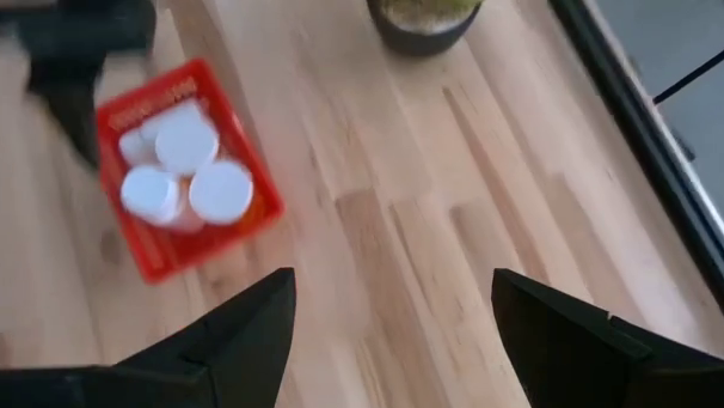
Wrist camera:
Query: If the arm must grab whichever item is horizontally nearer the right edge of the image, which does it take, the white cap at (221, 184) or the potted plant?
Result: the potted plant
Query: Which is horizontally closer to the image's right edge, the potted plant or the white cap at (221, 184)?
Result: the potted plant
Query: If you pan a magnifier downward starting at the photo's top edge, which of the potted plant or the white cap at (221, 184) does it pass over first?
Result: the potted plant
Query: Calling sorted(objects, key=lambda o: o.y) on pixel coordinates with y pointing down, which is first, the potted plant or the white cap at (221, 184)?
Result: the potted plant
